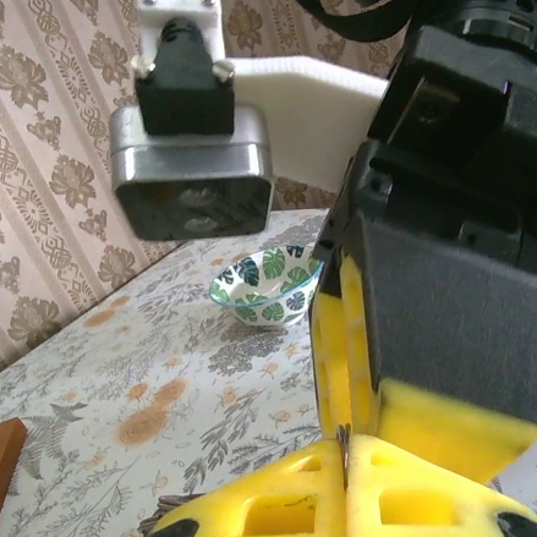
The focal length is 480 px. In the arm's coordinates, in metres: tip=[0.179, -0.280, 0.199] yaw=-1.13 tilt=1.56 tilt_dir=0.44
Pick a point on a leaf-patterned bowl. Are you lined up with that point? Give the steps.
Leaf-patterned bowl: at (240, 288)
Spot straight below the gripper: below the image
Error right in the image ≈ -0.147 m
Error up in the image ≈ 0.404 m
Image right, in the arm's axes = (cos(yaw), sin(yaw)) = (cos(-1.13), sin(-1.13)) = (0.427, -0.904)
Image up, in the arm's axes = (-sin(yaw), cos(yaw)) = (0.904, 0.427)
Move = error right × image right + error up × image up = -0.147 × (0.427, -0.904) + 0.404 × (0.904, 0.427) = (0.302, 0.305) m
Target = tip + move = (0.179, -0.280) + (0.302, 0.305) = (0.481, 0.025) m
Distance to move = √(0.302² + 0.305²) = 0.429 m
Lined up (within 0.02 m)? 0.429 ≥ 0.02, so no
